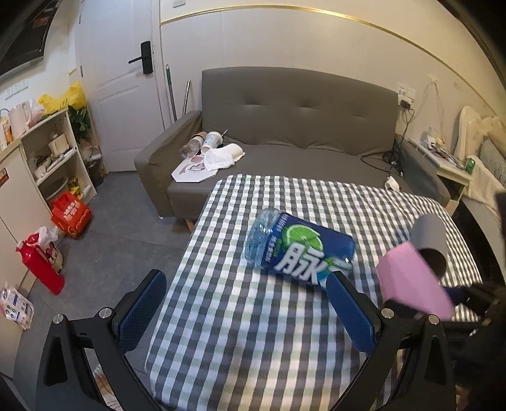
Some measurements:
1. How much jaw opening does the blue bottle at (x=283, y=243) require? Reply in plain English.
I'd put it at 5.8 cm.
2. Tell me the distance from the viewpoint to the blue bottle at (x=283, y=243). Reply in plain English.
18.3 cm.
